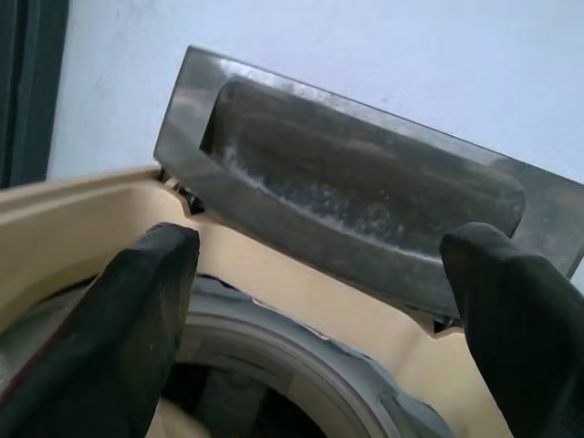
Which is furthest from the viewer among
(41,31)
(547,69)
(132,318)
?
(41,31)

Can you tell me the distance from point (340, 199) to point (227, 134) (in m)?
0.131

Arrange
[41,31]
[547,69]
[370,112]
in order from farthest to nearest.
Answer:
[41,31], [547,69], [370,112]

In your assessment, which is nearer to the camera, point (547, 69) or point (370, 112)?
point (370, 112)

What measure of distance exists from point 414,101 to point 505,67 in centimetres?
10.9

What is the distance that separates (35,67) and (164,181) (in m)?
0.393

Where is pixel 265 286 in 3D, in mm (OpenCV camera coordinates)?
(-31, 77, 394)

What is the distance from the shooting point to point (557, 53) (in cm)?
42.8

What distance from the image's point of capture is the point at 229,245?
392 mm

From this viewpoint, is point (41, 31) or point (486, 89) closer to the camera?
point (486, 89)

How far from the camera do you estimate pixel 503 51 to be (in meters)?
0.445

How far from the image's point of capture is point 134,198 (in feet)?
1.236

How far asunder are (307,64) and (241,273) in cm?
31.2

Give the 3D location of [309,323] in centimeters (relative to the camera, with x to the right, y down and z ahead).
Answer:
(1.5, 11.4, 38.8)

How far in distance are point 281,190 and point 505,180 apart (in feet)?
0.652

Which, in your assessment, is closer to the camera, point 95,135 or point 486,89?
point 486,89

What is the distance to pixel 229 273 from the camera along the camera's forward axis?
1.322 ft

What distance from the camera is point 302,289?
1.244 ft

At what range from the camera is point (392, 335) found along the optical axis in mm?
355

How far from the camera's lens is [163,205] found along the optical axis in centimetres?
38.6

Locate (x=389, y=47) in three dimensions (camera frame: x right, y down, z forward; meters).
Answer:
(0.124, -0.219, 0.489)

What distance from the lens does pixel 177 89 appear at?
37.8 centimetres
